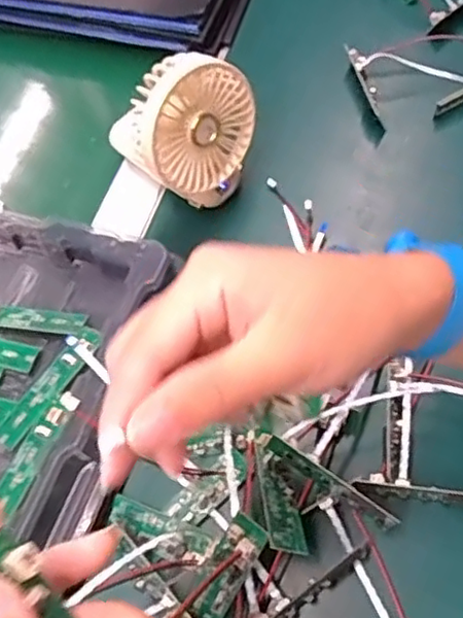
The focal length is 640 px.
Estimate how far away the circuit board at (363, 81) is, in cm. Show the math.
Edge pixels: (354, 47), (379, 123)
Actual size: about 6.6 cm
Apparent size = sqrt((379 - 354)^2 + (123 - 47)^2) = 80 px
Distance = focal length * actual size / apparent size = 640 * 6.6 / 80 = 52.8 cm
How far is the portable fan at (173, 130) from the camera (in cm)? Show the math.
Edge pixels: (233, 64), (157, 183)
Actual size: about 9.5 cm
Apparent size = sqrt((233 - 157)^2 + (183 - 64)^2) = 141 px
Distance = focal length * actual size / apparent size = 640 * 9.5 / 141 = 43.1 cm
